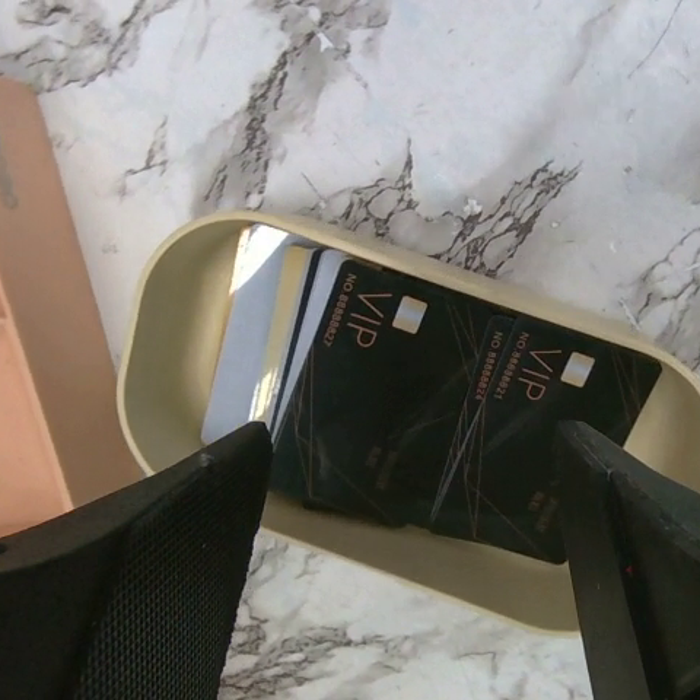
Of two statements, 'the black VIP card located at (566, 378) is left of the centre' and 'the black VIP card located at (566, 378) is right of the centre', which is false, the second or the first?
The first.
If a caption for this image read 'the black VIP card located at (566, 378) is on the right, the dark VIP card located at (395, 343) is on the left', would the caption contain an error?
No.
